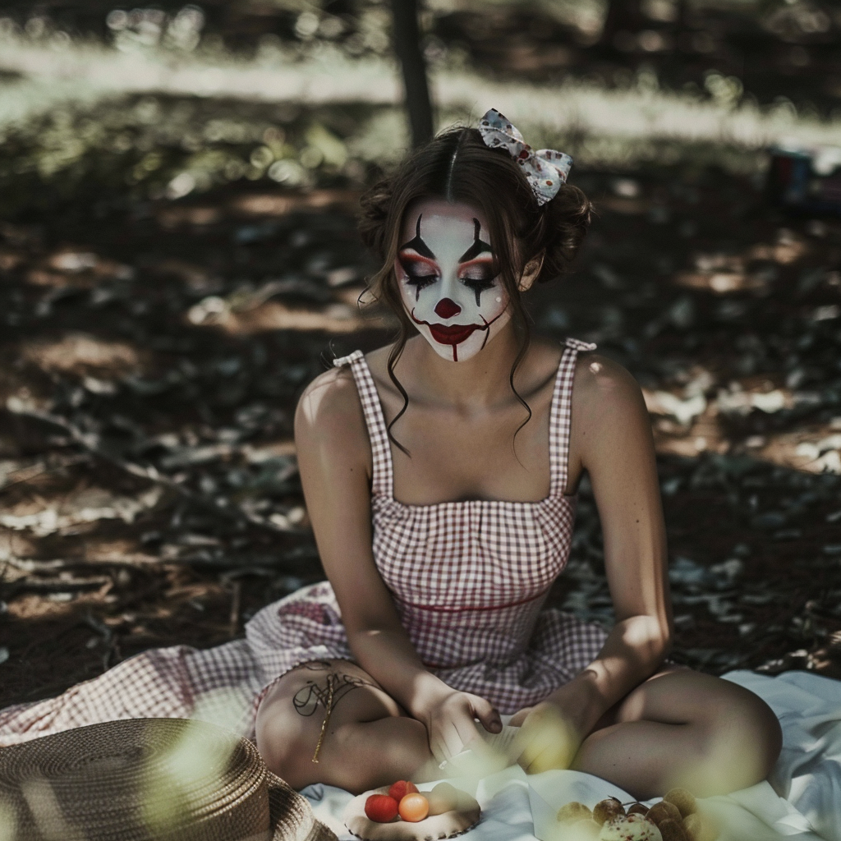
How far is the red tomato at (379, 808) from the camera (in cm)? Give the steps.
Edges: (364, 808), (398, 808)
Real size ~ 6.7 cm
Apparent size = 398 - 364 = 34 px
Focal length ~ 1250 px
Distance from the camera = focal length * real size / apparent size = 1250 * 6.7 / 34 = 246.3 cm
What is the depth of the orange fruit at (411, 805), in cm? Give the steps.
Edges: (398, 807), (429, 807)
Real size ~ 6.1 cm
Apparent size = 429 - 398 = 31 px
Distance from the camera = focal length * real size / apparent size = 1250 * 6.1 / 31 = 246.0 cm
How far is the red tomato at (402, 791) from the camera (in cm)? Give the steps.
Edges: (389, 796), (412, 782)
Real size ~ 5.3 cm
Apparent size = sqrt((412 - 389)**2 + (796 - 782)**2) = 27 px
Distance from the camera = focal length * real size / apparent size = 1250 * 5.3 / 27 = 245.4 cm
